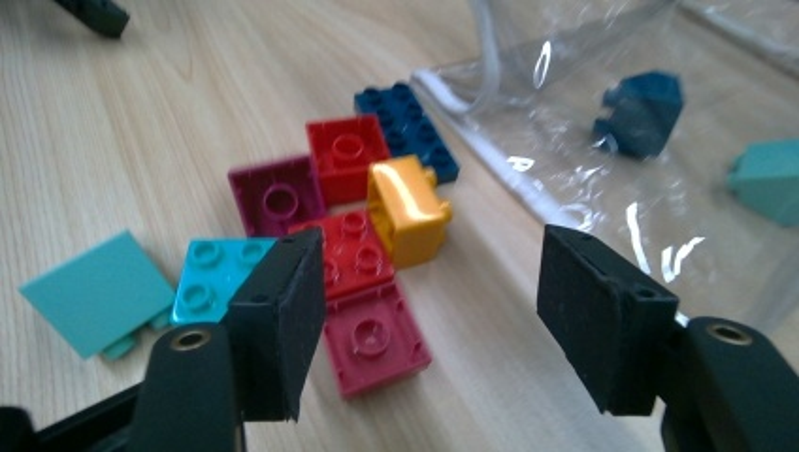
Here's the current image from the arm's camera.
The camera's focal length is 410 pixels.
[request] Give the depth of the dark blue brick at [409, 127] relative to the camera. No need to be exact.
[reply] 200 millimetres.
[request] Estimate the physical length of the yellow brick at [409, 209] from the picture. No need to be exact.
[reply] 42 millimetres.
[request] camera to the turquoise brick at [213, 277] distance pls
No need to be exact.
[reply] 140 millimetres.
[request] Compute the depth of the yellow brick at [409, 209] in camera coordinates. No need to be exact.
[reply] 147 millimetres.
